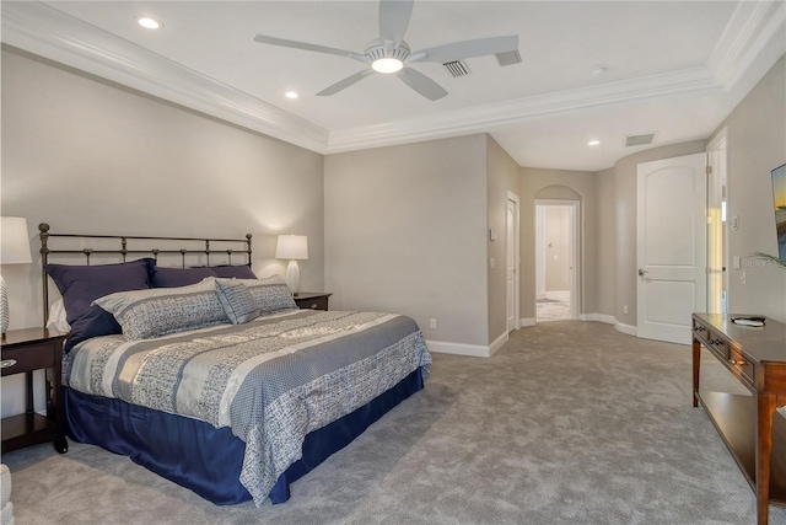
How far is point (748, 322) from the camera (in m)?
2.599
